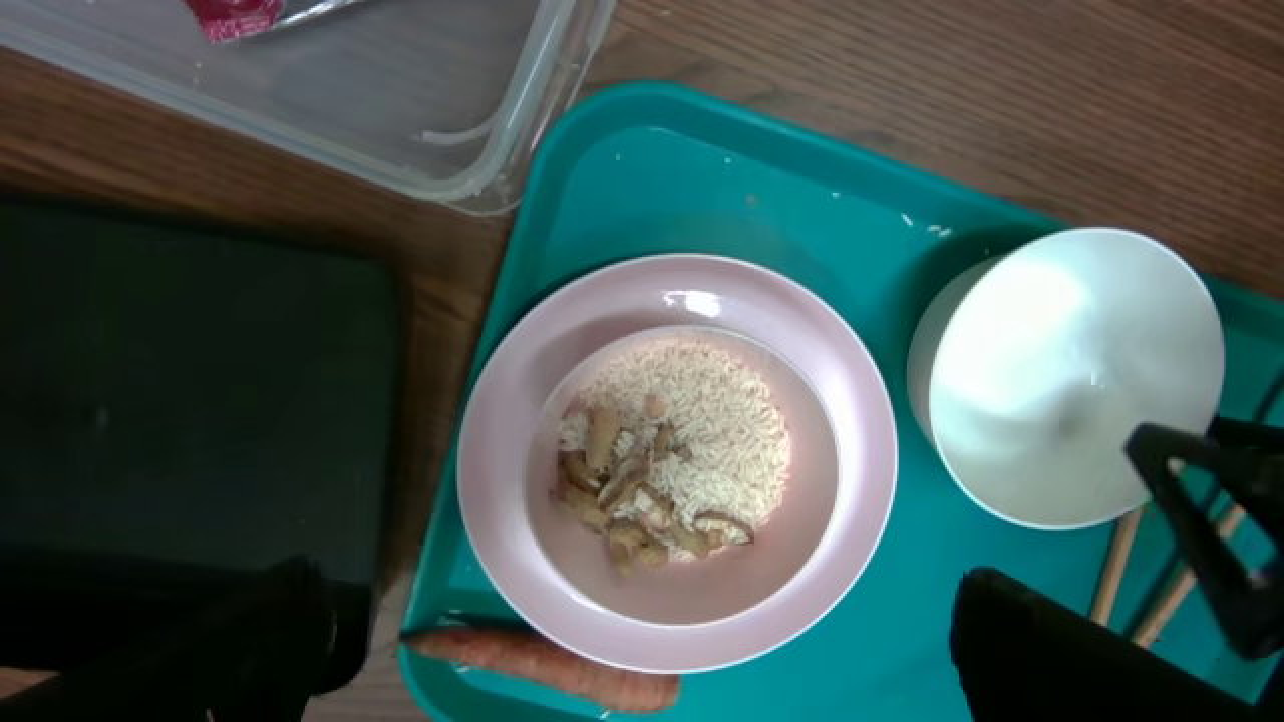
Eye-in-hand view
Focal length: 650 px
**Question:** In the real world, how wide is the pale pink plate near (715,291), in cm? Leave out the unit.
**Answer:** 18.5

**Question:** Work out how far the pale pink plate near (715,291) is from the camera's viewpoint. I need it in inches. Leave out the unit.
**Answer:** 10.5

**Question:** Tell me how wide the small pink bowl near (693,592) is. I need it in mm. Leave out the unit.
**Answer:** 124

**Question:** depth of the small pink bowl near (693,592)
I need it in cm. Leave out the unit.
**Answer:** 27.4

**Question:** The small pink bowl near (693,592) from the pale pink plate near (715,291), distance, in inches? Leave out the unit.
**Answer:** 5.0

